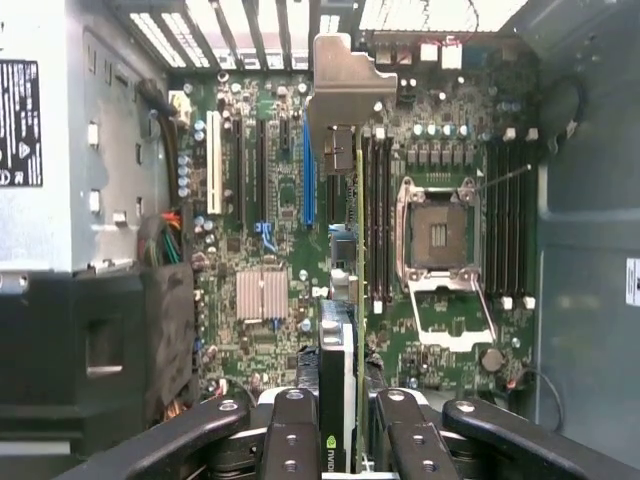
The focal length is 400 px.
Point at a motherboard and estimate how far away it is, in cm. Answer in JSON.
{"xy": [447, 182], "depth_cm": 35.2}
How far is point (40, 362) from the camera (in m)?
0.202
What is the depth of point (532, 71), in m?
0.351
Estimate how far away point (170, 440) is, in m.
0.083
